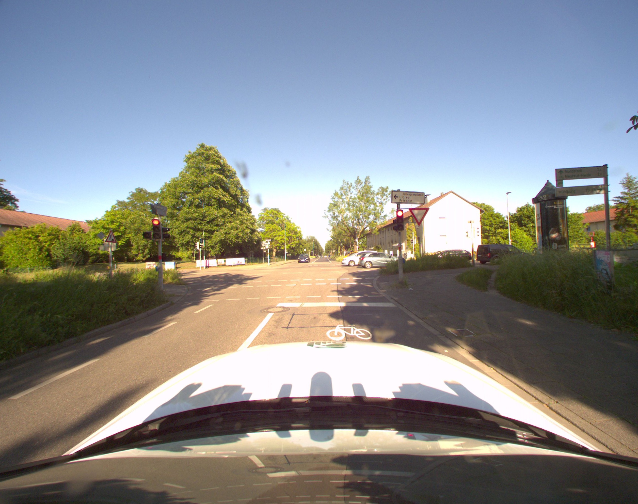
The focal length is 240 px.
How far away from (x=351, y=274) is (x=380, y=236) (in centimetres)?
4557

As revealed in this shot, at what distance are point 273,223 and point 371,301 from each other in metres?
52.1

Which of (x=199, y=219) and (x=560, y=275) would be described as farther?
(x=199, y=219)

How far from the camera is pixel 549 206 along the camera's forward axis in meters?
15.4

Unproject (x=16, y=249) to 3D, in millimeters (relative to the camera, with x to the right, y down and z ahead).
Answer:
(-37687, -70, 29265)

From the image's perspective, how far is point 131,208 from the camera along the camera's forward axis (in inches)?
1753

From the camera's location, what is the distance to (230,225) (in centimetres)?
2946

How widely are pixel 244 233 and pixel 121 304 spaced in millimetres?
24370

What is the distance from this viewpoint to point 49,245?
32.0 metres

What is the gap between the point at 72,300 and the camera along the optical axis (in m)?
5.38

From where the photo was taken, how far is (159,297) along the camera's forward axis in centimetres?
759

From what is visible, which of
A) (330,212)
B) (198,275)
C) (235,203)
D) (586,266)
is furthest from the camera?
(330,212)

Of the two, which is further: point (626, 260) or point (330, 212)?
point (330, 212)

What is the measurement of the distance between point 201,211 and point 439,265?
26.7 metres

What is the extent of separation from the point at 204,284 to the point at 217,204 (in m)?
20.3

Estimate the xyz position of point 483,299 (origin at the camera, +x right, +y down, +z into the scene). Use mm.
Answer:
(4483, 1344, 6673)

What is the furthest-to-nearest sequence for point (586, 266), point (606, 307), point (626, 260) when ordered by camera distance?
1. point (586, 266)
2. point (626, 260)
3. point (606, 307)

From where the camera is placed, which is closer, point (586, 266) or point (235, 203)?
point (586, 266)

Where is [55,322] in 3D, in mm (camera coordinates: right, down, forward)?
(-5011, 1338, 4470)

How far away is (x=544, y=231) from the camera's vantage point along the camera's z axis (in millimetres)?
15625

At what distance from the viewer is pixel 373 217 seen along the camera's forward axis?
41.5m

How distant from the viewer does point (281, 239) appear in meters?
50.9

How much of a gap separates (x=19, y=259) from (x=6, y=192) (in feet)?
133
